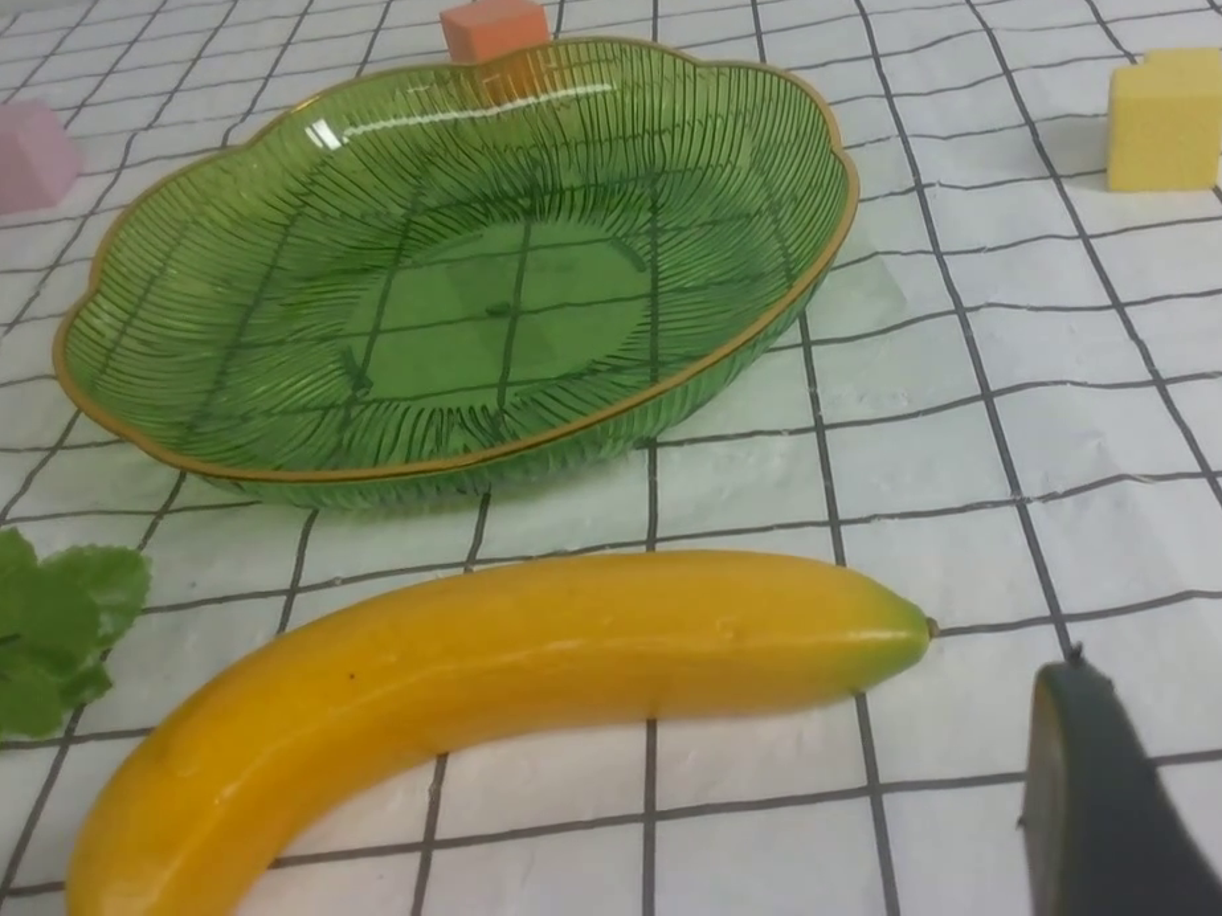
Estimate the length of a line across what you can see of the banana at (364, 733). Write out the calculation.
True span ~ 16.0 cm
Endpoints: (80, 834), (836, 566)
Span in pixels = sqrt((836 - 80)**2 + (834 - 566)**2) = 802 px
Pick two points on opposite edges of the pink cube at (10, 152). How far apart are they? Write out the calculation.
True span ~ 4.5 cm
Endpoints: (2, 104), (20, 211)
Span in pixels = sqrt((20 - 2)**2 + (211 - 104)**2) = 109 px
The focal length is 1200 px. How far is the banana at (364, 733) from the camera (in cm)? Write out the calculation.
Distance from the camera = focal length * true span / span in pixels = 1200 * 16.0 / 802 = 23.9 cm
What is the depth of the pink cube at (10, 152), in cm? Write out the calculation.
Distance from the camera = focal length * true span / span in pixels = 1200 * 4.5 / 109 = 49.5 cm
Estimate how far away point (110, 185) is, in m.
0.52
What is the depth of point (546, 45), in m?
0.46
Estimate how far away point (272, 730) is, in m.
0.24
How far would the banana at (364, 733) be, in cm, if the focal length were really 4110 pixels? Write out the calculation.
Distance from the camera = focal length * true span / span in pixels = 4110 * 16.0 / 802 = 82.0 cm
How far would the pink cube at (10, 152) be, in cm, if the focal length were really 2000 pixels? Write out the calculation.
Distance from the camera = focal length * true span / span in pixels = 2000 * 4.5 / 109 = 82.6 cm
